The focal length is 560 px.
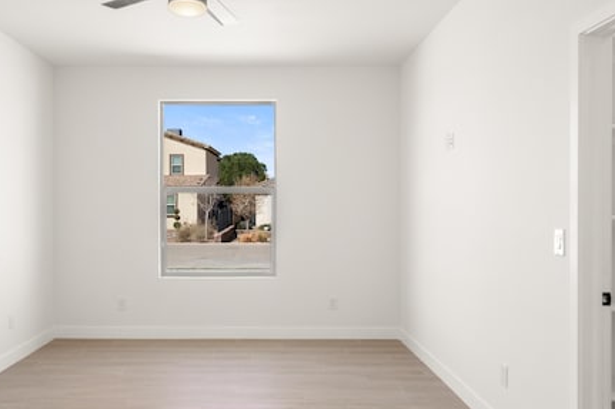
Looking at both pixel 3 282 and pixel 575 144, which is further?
pixel 3 282

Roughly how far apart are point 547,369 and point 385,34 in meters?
3.04

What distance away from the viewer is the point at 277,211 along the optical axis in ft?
18.7

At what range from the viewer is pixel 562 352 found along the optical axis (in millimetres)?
2639

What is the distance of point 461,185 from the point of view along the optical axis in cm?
404

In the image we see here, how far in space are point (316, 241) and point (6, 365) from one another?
305 centimetres

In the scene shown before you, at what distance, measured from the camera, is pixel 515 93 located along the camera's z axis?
318cm

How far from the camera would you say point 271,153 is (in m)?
5.81

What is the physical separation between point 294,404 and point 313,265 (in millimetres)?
2140

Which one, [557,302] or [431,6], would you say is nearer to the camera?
[557,302]

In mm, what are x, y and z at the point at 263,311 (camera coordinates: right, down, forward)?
(-457, 1092, 5656)

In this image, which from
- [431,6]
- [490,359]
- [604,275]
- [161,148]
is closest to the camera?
[604,275]

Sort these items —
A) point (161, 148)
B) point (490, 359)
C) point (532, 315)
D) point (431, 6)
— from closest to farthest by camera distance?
point (532, 315)
point (490, 359)
point (431, 6)
point (161, 148)

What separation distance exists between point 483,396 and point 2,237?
3803 millimetres

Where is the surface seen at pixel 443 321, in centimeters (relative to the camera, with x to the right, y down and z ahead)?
(104, 91, 442)

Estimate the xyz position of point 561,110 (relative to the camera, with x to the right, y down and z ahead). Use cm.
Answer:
(115, -43, 268)

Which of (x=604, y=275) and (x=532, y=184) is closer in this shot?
(x=604, y=275)

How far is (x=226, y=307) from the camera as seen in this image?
5.62 meters

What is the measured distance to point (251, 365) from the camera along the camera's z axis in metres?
4.61

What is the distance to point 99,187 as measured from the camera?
218 inches

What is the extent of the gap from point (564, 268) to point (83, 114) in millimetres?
4661

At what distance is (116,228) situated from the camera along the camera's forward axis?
5539 mm

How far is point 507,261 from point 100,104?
4.18 metres
